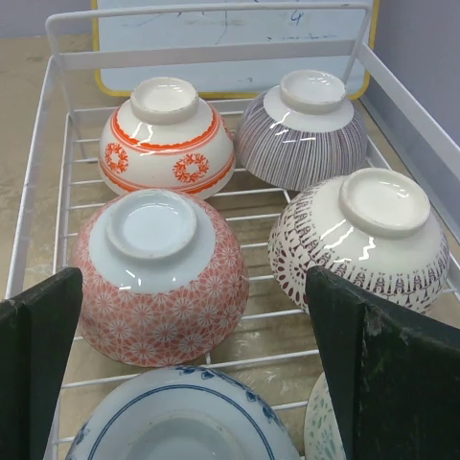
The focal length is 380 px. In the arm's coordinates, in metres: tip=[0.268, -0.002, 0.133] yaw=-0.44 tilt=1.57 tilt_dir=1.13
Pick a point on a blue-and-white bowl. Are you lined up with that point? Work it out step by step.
Blue-and-white bowl: pixel (182, 412)
Going straight down, the gripper lands at: (194, 337)
Offset right in the picture ≈ -0.005 m
Offset up in the picture ≈ -0.042 m
Picture right, in the arm's axes = (cos(yaw), sin(yaw)) = (cos(-0.44), sin(-0.44)) = (0.905, -0.426)
Picture up, in the arm's axes = (-sin(yaw), cos(yaw)) = (0.426, 0.905)
Move = offset right · picture right + offset up · picture up = -0.005 · (0.905, -0.426) + (-0.042) · (0.426, 0.905) = (-0.022, -0.036) m
Target = tip + move = (0.268, -0.002) + (-0.022, -0.036) = (0.246, -0.038) m
Distance to move = √((-0.022)² + (-0.036)²) = 0.042 m
Lined up (within 0.02 m)? 0.042 ≥ 0.02, so no
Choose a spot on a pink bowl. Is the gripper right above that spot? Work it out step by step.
Pink bowl: pixel (139, 325)
Going straight down, the gripper lands at: (194, 337)
Offset right in the picture ≈ -0.028 m
Offset up in the picture ≈ 0.002 m
Picture right, in the arm's axes = (cos(yaw), sin(yaw)) = (cos(-0.44), sin(-0.44)) = (0.905, -0.426)
Picture up, in the arm's axes = (-sin(yaw), cos(yaw)) = (0.426, 0.905)
Move = offset right · picture right + offset up · picture up = -0.028 · (0.905, -0.426) + 0.002 · (0.426, 0.905) = (-0.024, 0.014) m
Target = tip + move = (0.268, -0.002) + (-0.024, 0.014) = (0.244, 0.012) m
Distance to move = √((-0.024)² + 0.014²) = 0.028 m
Lined up (within 0.02 m)? 0.028 ≥ 0.02, so no
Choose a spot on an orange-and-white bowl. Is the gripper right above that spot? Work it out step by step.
Orange-and-white bowl: pixel (165, 139)
Going straight down, the gripper lands at: (194, 337)
Offset right in the picture ≈ -0.020 m
Offset up in the picture ≈ 0.136 m
Picture right, in the arm's axes = (cos(yaw), sin(yaw)) = (cos(-0.44), sin(-0.44)) = (0.905, -0.426)
Picture up, in the arm's axes = (-sin(yaw), cos(yaw)) = (0.426, 0.905)
Move = offset right · picture right + offset up · picture up = -0.020 · (0.905, -0.426) + 0.136 · (0.426, 0.905) = (0.040, 0.132) m
Target = tip + move = (0.268, -0.002) + (0.040, 0.132) = (0.308, 0.130) m
Distance to move = √(0.040² + 0.132²) = 0.138 m
Lined up (within 0.02 m)? 0.138 ≥ 0.02, so no
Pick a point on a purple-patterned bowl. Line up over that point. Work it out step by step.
Purple-patterned bowl: pixel (301, 131)
Going straight down, the gripper lands at: (194, 337)
Offset right in the picture ≈ 0.079 m
Offset up in the picture ≈ 0.150 m
Picture right, in the arm's axes = (cos(yaw), sin(yaw)) = (cos(-0.44), sin(-0.44)) = (0.905, -0.426)
Picture up, in the arm's axes = (-sin(yaw), cos(yaw)) = (0.426, 0.905)
Move = offset right · picture right + offset up · picture up = 0.079 · (0.905, -0.426) + 0.150 · (0.426, 0.905) = (0.135, 0.102) m
Target = tip + move = (0.268, -0.002) + (0.135, 0.102) = (0.403, 0.100) m
Distance to move = √(0.135² + 0.102²) = 0.169 m
Lined up before the move (within 0.02 m)? 0.169 ≥ 0.02, so no
